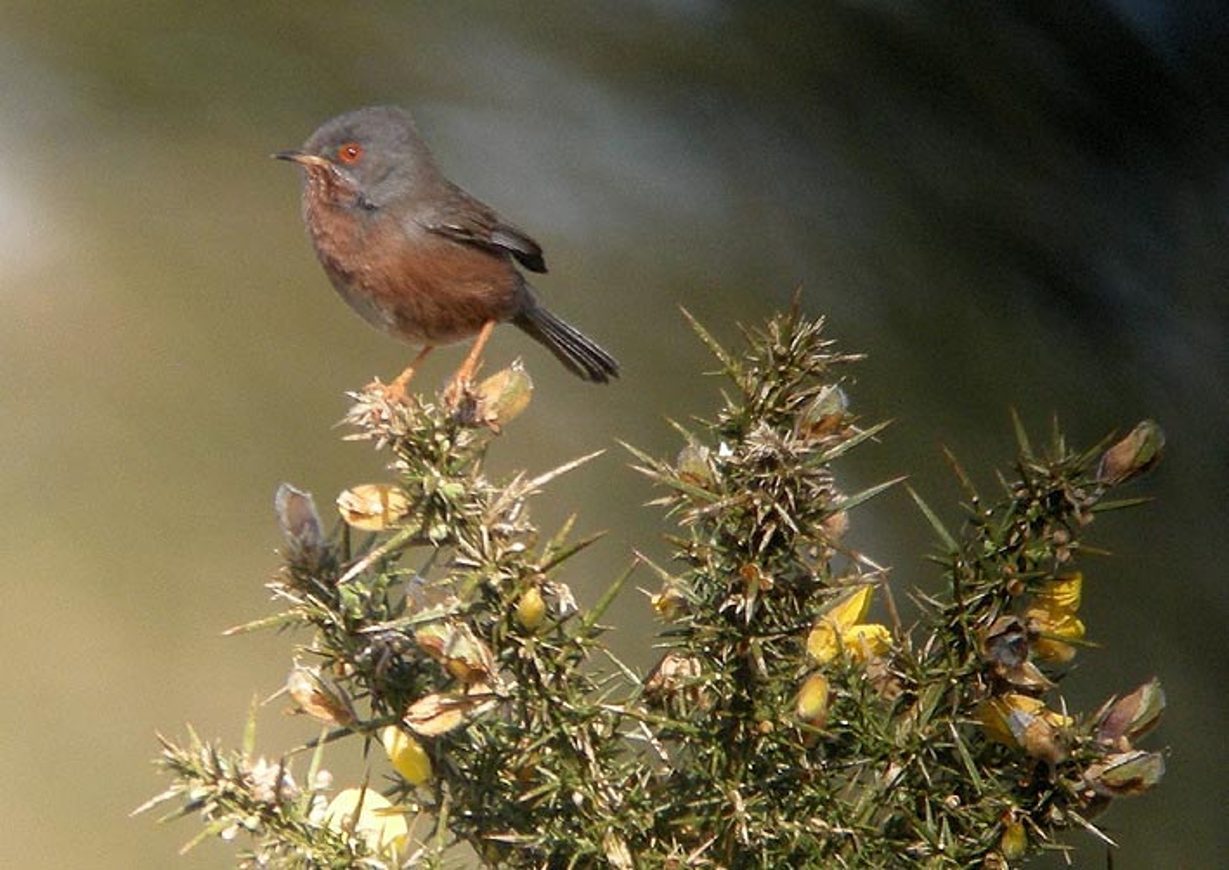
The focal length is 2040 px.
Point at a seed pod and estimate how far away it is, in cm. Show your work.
Pixel: (299, 524)
Endpoints: (286, 484), (311, 560)
Apparent size = √((311 - 286)² + (560 - 484)²) = 80 px
Real size ≈ 1.8 cm
Distance from the camera = focal length · real size / apparent size = 2040 · 1.8 / 80 = 45.9 cm
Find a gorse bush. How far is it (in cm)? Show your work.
Pixel: (725, 681)
Endpoints: (163, 744), (1155, 681)
Apparent size = √((1155 - 163)² + (744 - 681)²) = 994 px
Real size ≈ 22.1 cm
Distance from the camera = focal length · real size / apparent size = 2040 · 22.1 / 994 = 45.4 cm
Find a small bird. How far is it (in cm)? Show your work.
Pixel: (423, 245)
Endpoints: (309, 141), (607, 380)
Apparent size = √((607 - 309)² + (380 - 141)²) = 382 px
Real size ≈ 11.8 cm
Distance from the camera = focal length · real size / apparent size = 2040 · 11.8 / 382 = 63.0 cm
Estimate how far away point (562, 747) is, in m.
0.460
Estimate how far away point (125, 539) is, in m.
0.720
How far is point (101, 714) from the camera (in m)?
0.689
